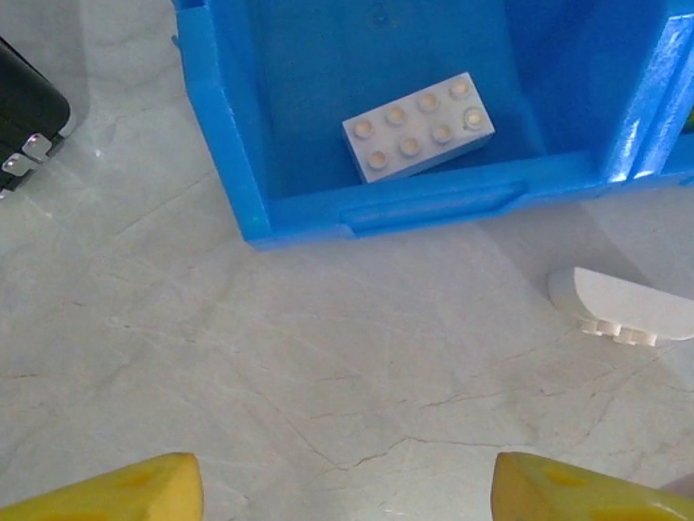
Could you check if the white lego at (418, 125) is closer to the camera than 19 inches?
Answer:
yep
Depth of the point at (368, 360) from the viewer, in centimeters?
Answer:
25.2 centimeters
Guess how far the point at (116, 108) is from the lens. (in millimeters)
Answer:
270 millimeters
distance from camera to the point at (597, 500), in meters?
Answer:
0.070 meters
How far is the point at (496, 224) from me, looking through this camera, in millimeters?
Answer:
260 millimeters
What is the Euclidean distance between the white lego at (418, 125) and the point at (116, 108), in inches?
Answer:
6.1 inches
